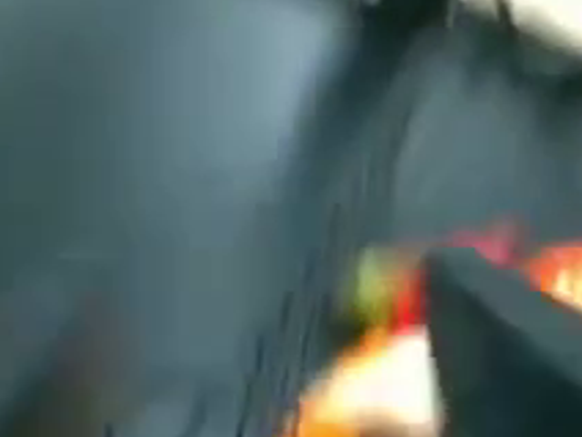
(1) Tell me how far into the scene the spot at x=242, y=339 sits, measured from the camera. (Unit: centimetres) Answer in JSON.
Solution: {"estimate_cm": 49.0}
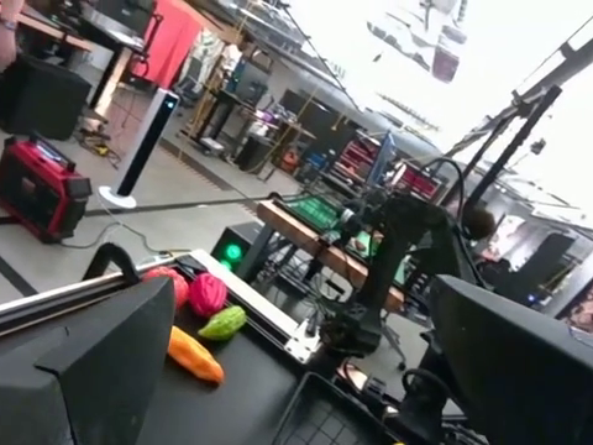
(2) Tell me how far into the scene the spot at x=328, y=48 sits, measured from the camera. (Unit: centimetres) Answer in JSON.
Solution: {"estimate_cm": 529.0}
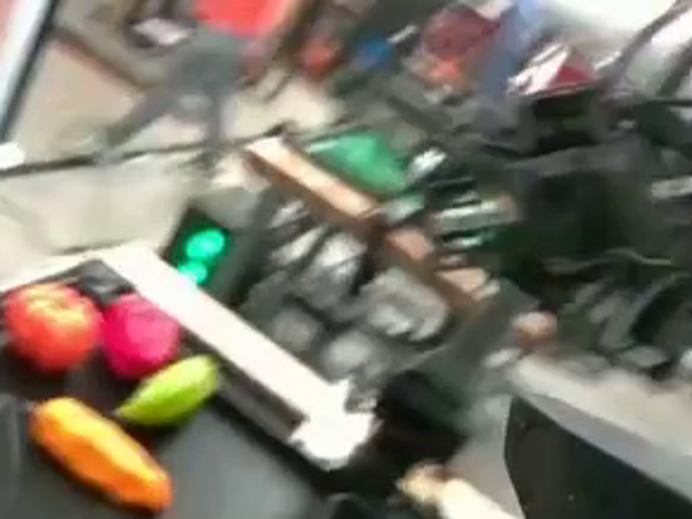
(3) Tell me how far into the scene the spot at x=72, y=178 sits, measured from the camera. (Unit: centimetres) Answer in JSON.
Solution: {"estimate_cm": 318.8}
